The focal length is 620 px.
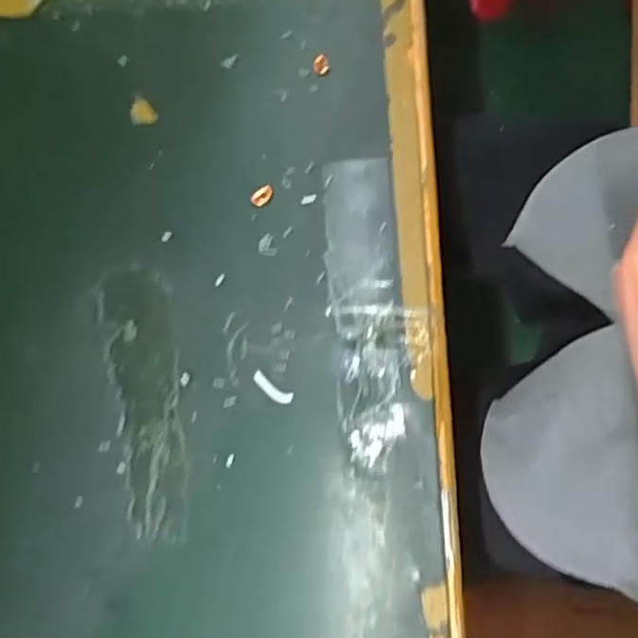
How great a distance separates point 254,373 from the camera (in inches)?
16.02

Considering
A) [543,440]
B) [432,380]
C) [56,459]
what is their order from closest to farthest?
1. [432,380]
2. [56,459]
3. [543,440]

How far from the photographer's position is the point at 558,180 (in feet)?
1.501

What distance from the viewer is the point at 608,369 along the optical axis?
1.484ft

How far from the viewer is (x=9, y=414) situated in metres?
0.438

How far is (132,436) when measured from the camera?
16.40 inches

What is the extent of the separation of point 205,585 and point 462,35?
101.4cm

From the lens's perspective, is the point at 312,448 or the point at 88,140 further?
the point at 88,140

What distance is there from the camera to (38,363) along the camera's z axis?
440 mm

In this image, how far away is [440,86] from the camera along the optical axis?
1.097 meters

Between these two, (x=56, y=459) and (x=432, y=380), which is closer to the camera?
(x=432, y=380)

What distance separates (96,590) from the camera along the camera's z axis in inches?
16.10

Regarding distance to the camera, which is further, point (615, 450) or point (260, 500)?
point (615, 450)

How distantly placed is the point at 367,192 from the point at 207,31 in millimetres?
166

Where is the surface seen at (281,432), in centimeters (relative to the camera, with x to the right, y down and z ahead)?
(-2.0, 6.6, 40.2)

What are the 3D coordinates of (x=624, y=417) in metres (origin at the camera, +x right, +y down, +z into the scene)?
(0.228, 0.073, 0.442)

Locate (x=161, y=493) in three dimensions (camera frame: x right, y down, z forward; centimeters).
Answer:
(-8.9, 10.1, 41.1)

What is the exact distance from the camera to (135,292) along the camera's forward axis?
1.412 feet

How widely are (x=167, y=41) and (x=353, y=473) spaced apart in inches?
12.55

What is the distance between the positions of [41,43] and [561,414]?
0.469 m

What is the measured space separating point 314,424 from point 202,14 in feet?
0.968

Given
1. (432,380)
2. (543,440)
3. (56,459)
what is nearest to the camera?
(432,380)

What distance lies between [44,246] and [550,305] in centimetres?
40.0
